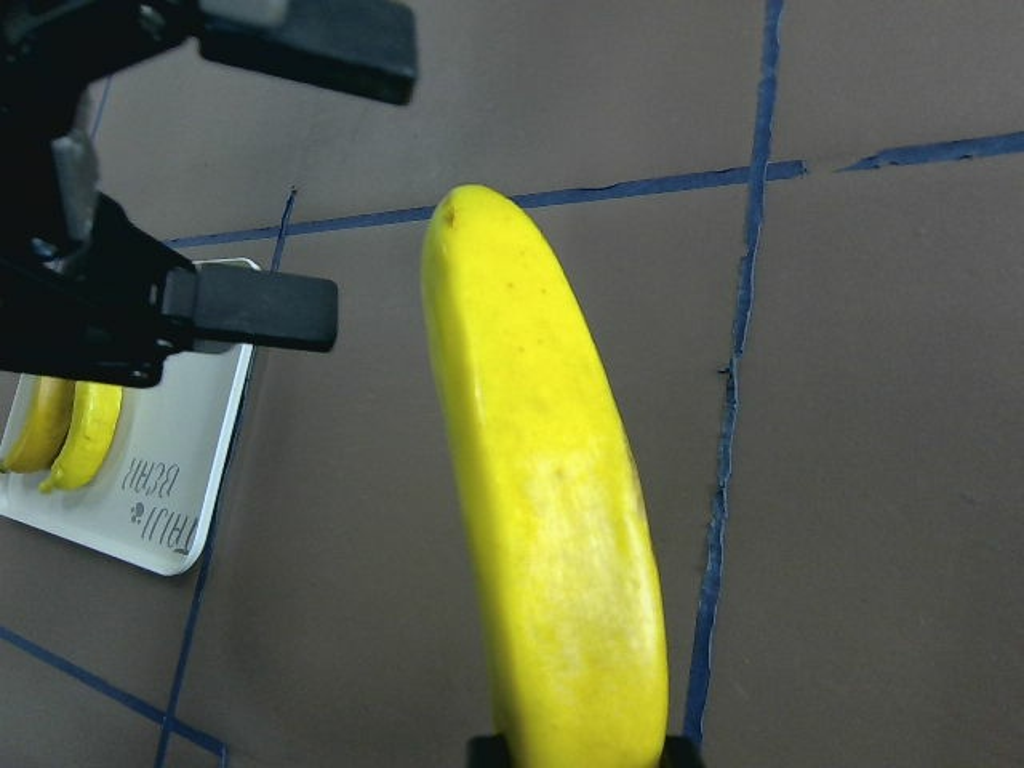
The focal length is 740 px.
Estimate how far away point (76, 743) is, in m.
0.619
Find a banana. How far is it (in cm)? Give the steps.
Location: (546, 471)
Opposite edges: (459, 494), (633, 463)
Span in pixels = sqrt((633 - 459)**2 + (494 - 463)**2) = 177 px
Physical span ~ 3.4 cm
Distance from the camera = focal length * physical span / span in pixels = 740 * 3.4 / 177 = 14.2 cm
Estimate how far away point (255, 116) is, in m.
0.699
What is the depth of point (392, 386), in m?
0.518
